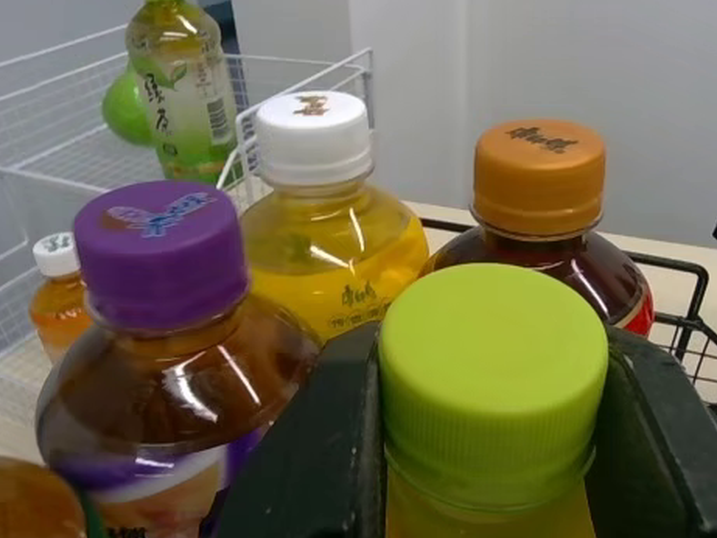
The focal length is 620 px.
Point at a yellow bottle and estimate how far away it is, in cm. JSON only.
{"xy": [335, 248], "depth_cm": 17.0}
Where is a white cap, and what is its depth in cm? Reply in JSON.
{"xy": [314, 134], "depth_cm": 15.6}
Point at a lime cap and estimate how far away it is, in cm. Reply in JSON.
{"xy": [493, 356], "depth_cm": 7.9}
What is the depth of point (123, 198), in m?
0.128
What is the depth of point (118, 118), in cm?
50.1
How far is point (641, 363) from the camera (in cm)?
7.7
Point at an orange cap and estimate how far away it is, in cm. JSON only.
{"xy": [538, 168], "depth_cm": 13.2}
